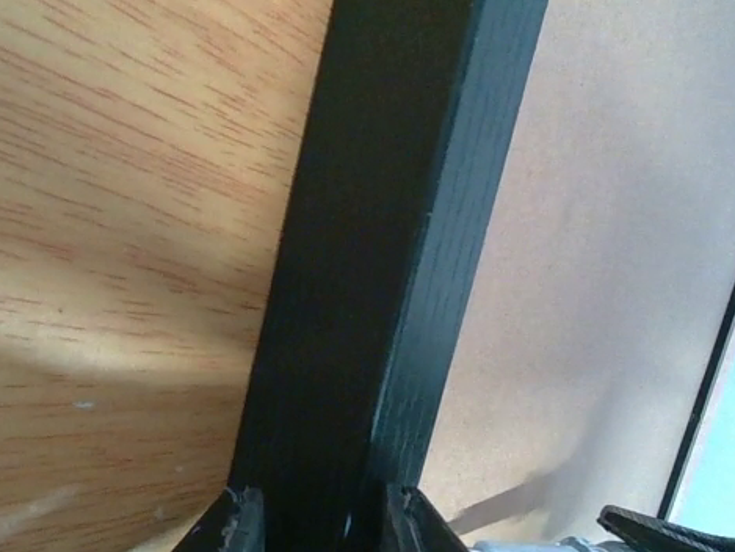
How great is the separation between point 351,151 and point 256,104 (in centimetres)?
1.5

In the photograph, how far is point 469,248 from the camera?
0.10 metres

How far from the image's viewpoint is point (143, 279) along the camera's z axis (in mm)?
78

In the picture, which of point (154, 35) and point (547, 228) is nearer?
point (154, 35)

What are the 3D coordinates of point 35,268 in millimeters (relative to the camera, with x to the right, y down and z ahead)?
(-37, -1, 66)

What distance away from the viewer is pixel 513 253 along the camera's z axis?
5.85 inches

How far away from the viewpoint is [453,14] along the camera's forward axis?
8.3 cm

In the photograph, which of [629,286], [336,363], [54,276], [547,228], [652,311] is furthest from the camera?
[652,311]

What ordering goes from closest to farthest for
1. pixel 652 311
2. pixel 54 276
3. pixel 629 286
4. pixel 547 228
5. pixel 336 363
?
pixel 54 276 → pixel 336 363 → pixel 547 228 → pixel 629 286 → pixel 652 311

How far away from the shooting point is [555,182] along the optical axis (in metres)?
0.16

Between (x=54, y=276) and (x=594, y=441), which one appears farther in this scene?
(x=594, y=441)

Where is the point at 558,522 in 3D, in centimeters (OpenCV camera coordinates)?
(6.9, 9.0, 22.4)

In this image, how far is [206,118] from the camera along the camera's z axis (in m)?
0.08

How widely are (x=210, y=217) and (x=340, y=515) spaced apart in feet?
0.15

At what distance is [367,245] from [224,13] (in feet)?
0.12

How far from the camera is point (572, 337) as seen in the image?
7.53 inches

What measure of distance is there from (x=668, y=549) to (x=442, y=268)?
0.402ft

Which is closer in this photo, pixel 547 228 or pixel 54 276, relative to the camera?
pixel 54 276

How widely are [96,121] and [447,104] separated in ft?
0.14

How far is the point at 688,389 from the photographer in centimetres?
34.0

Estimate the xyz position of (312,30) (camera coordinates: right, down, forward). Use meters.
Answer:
(-0.008, -0.036, 0.091)

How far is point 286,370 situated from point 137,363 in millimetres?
23

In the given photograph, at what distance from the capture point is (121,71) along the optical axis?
6.9 cm
